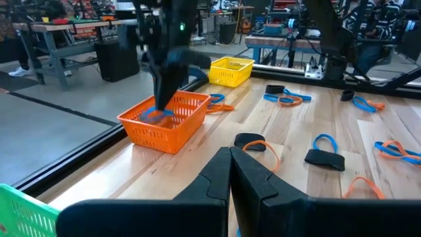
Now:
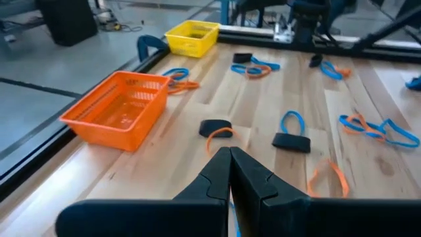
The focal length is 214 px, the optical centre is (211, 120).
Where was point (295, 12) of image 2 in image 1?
[324, 54]
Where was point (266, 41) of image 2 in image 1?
[297, 77]
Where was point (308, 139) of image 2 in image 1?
[342, 157]
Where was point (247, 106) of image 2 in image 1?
[279, 128]
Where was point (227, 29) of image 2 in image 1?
[260, 66]
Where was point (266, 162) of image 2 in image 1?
[297, 175]
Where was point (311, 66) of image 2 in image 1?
[343, 99]
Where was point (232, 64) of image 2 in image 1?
[265, 94]
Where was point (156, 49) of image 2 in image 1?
[196, 78]
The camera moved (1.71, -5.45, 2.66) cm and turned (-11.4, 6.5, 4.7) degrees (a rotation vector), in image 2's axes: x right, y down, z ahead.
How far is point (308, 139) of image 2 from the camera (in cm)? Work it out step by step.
Same point in image 1: (342, 157)
Lens distortion: small
Without the rotation = (342, 157) rotated by (11.4, -6.5, -4.7) degrees = (310, 104)
Parallax in y = 104 - 139 = -35 px
Pixels from centre = 104 - 120 = -16 px
Depth = (focal length * move down - pixels from centre * move ahead) / parallax = (214 * (-5.45) - (-16) * 2.66) / (-35) = (-1166.3 - (-42.56)) / (-35) = -1123.74 / (-35) = 32.1 cm
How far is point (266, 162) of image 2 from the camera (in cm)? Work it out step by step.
Same point in image 1: (297, 175)
Lens distortion: small
Without the rotation = (297, 175) rotated by (11.4, -6.5, -4.7) degrees = (270, 124)
Parallax in y = 124 - 162 = -38 px
Pixels from centre = 124 - 120 = 4 px
Depth = (focal length * move down - pixels from centre * move ahead) / parallax = (214 * (-5.45) - 4 * 2.66) / (-38) = (-1166.3 - 10.64) / (-38) = -1176.94 / (-38) = 31.0 cm
